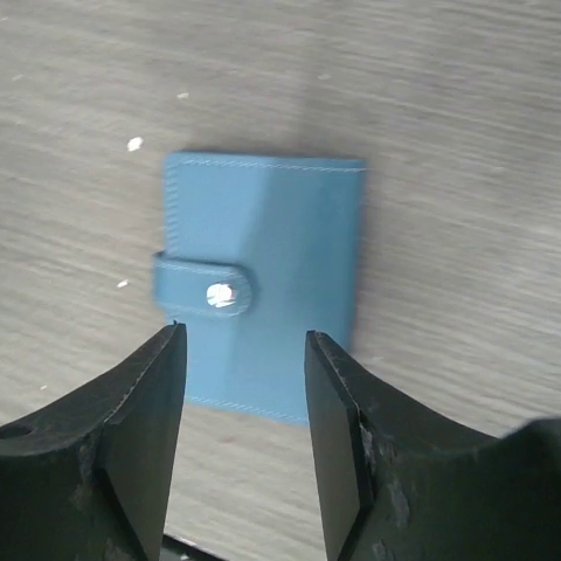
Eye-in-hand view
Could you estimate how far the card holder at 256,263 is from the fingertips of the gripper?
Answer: 5.0 cm.
